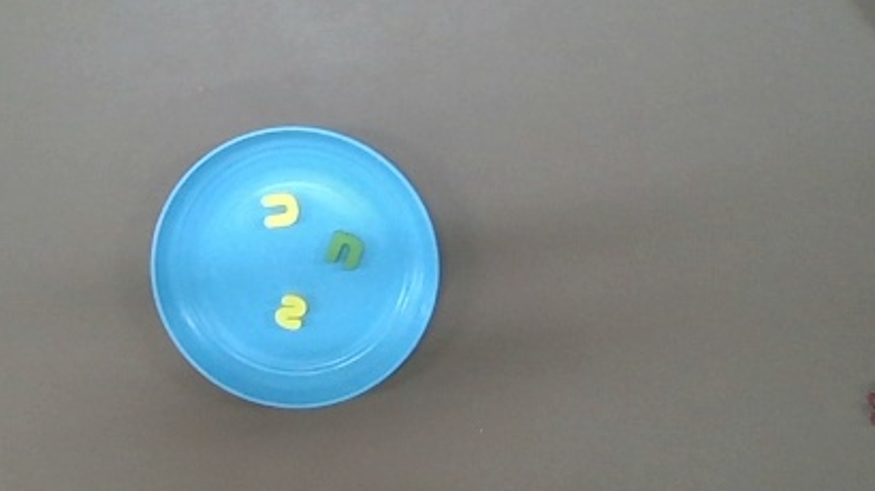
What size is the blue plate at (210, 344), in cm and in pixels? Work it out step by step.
True size ≈ 19.8 cm
Edge pixels: (150, 267), (440, 267)
Apparent size = 440 − 150 = 290 px
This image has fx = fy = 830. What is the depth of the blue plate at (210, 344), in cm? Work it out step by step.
Distance = focal length × true size ÷ apparent size = 830 × 19.8 ÷ 290 = 56.7 cm
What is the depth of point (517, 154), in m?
0.57
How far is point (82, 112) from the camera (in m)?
0.57
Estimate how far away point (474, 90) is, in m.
0.56
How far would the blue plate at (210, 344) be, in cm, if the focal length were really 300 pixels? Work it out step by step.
Distance = focal length × true size ÷ apparent size = 300 × 19.8 ÷ 290 = 20.5 cm
